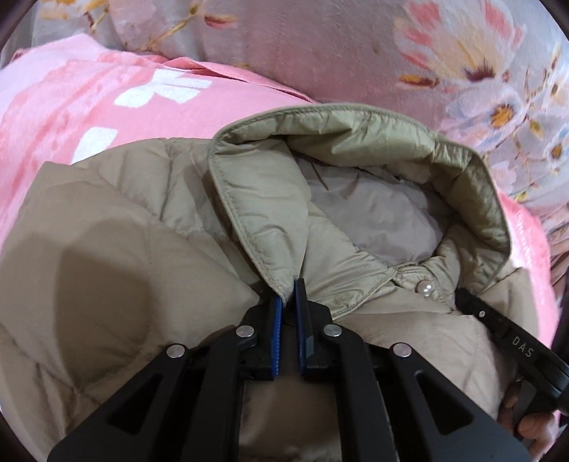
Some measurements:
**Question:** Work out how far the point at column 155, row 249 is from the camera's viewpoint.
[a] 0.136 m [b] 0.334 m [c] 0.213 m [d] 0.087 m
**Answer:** d

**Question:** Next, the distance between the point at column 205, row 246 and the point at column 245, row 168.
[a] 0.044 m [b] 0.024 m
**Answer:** a

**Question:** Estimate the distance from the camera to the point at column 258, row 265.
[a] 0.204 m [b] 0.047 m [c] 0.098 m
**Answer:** c

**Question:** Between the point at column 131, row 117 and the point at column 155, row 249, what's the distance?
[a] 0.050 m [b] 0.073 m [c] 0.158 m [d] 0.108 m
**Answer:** c

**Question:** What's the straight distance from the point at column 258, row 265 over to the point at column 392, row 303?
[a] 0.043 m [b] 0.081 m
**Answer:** b

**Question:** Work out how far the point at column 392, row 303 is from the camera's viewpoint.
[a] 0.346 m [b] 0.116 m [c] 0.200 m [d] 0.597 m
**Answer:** b

